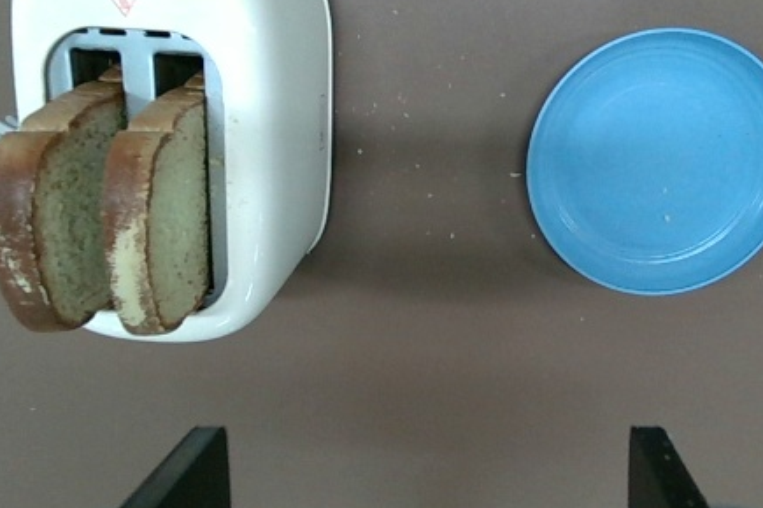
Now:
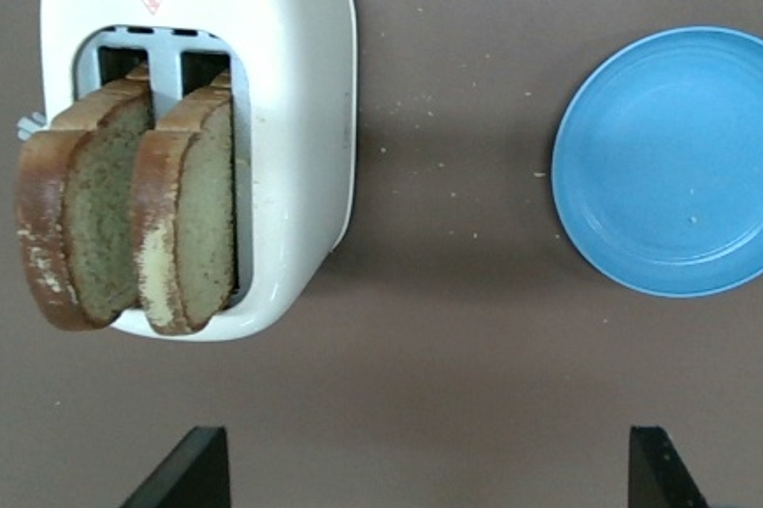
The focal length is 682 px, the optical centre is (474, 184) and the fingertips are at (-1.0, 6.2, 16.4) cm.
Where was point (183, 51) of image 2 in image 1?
[156, 53]
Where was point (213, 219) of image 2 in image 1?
[187, 220]
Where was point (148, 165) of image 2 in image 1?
[119, 165]
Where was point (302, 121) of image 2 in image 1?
[276, 123]
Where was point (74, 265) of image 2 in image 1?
[45, 265]
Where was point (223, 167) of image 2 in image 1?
[197, 167]
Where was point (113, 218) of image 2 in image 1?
[85, 218]
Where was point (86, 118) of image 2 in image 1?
[57, 119]
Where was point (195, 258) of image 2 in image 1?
[168, 258]
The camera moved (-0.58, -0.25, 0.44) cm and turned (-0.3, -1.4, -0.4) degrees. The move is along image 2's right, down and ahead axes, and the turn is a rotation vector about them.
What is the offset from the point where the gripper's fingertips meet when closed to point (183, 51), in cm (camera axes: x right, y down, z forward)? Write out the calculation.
Same point in image 1: (156, 53)
Lens distortion: small
With the camera's turn undone = (156, 53) rotated by (0.3, 1.4, 0.4) degrees = (177, 49)
Shift in x = 177 - 183 = -6 px, too small to triangulate
Depth by eye: about 33.7 cm
Right of the camera = (x - centre x) * depth / focal length = (183 - 474) * 33.7 / 682 = -14.4 cm
Down from the camera = (y - centre y) * depth / focal length = (51 - 184) * 33.7 / 682 = -6.6 cm
Offset = (right, down, depth) - fingertips = (-14.4, -6.6, 33.7) - (-1.0, 6.2, 16.4) = (-13.4, -12.8, 17.3) cm
Is that point where the fingertips would close? no
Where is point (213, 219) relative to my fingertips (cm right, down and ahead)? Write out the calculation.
Same point in image 1: (187, 220)
Lens distortion: small
With the camera's turn undone = (187, 220) rotated by (0.3, 1.4, 0.4) degrees = (206, 214)
Shift in x = 206 - 213 = -7 px, too small to triangulate
Depth by eye: about 33.0 cm
Right of the camera = (x - centre x) * depth / focal length = (213 - 474) * 33.0 / 682 = -12.6 cm
Down from the camera = (y - centre y) * depth / focal length = (219 - 184) * 33.0 / 682 = 1.7 cm
Offset = (right, down, depth) - fingertips = (-12.6, 1.7, 33.0) - (-1.0, 6.2, 16.4) = (-11.6, -4.5, 16.6) cm
Is that point where the fingertips would close? no
